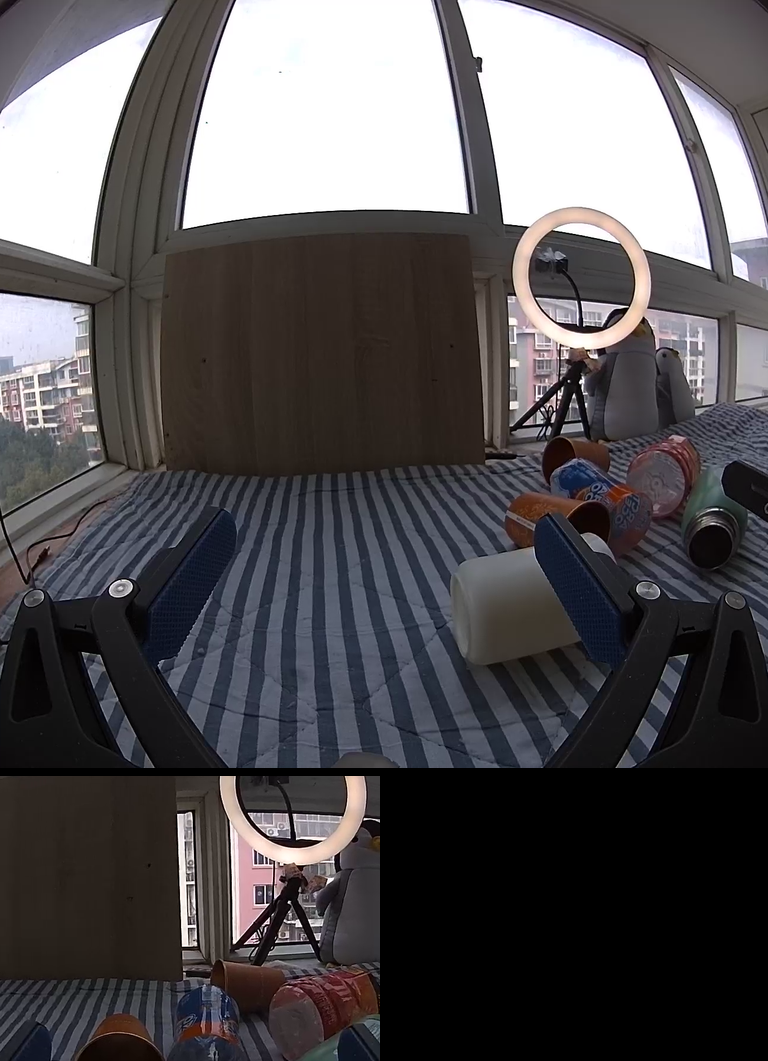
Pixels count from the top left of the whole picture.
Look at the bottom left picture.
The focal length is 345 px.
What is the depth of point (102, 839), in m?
0.580
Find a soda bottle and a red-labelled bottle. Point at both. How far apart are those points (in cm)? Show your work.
Soda bottle: at (208, 1051), depth ≈ 25.4 cm
Red-labelled bottle: at (320, 1012), depth ≈ 27.2 cm
Gap in the image plane ≈ 9.9 cm
Depth gap = 27.2 - 25.4 = 1.8 cm
Straight-line distance = √(gap in the image plane² + depth gap²) = √(9.9² + 1.8²) = 10.1 cm
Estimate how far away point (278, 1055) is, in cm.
32.6
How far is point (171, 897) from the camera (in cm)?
58.9
